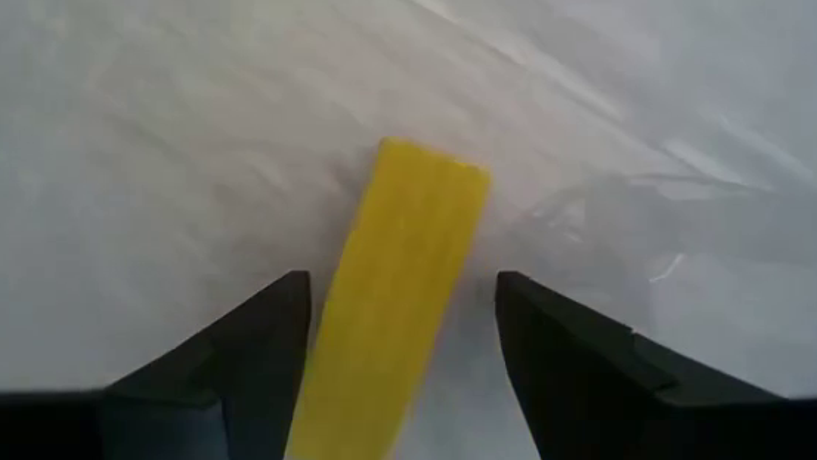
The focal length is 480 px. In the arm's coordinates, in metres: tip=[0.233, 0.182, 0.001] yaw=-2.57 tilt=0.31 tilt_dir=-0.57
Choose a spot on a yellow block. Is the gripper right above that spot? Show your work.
Yellow block: pixel (408, 244)
Spot straight below the gripper: (407, 294)
Error right in the image ≈ 0.000 m
Error up in the image ≈ 0.012 m
Image right, in the arm's axes = (cos(yaw), sin(yaw)) = (cos(-2.57), sin(-2.57)) = (-0.841, -0.541)
Image up, in the arm's axes = (-sin(yaw), cos(yaw)) = (0.541, -0.841)
Move = error right × image right + error up × image up = 0.000 × (-0.841, -0.541) + 0.012 × (0.541, -0.841) = (0.006, -0.010) m
Goal = tip + move = (0.233, 0.182) + (0.006, -0.010) = (0.239, 0.172) m
Distance to move = √(0.006² + (-0.010)²) = 0.012 m
Lined up (within 0.02 m)? 0.012 < 0.02, so yes
